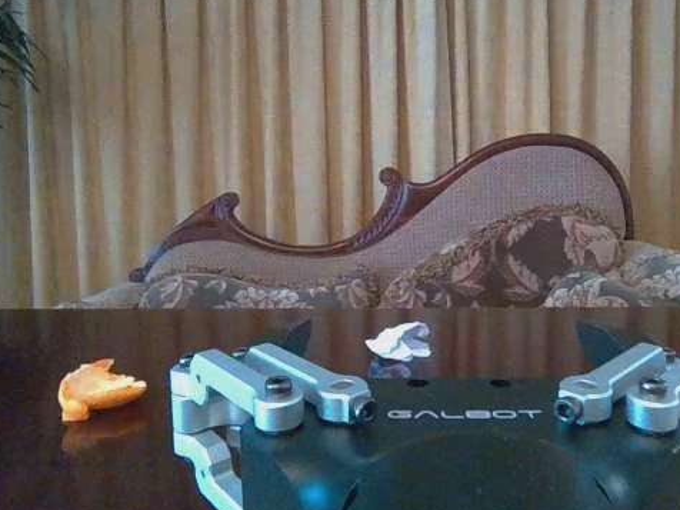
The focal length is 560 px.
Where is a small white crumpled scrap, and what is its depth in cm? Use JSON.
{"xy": [399, 342], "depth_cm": 52.7}
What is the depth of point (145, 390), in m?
0.457
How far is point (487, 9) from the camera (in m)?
2.378
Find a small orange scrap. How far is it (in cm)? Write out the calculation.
Position in the image: (99, 387)
Edge pixels: (88, 363), (106, 408)
Apparent size = √((106 − 88)² + (408 − 363)²) = 48 px
Real size ≈ 4.0 cm
Depth = focal length × real size / apparent size = 560 × 4.0 / 48 = 46.7 cm
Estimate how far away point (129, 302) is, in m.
1.657
